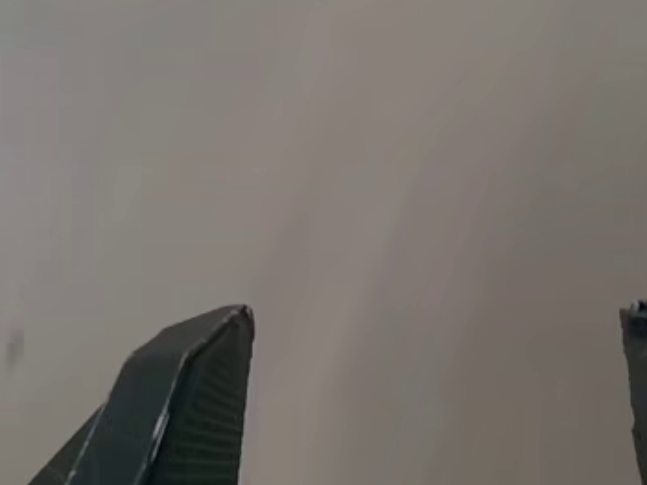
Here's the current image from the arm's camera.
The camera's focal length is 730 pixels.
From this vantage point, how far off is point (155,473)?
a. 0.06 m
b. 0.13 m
a.
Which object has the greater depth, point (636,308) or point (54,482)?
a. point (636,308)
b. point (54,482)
a.
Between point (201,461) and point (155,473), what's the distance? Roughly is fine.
0.01 m
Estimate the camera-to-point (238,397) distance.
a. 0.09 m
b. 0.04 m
a.
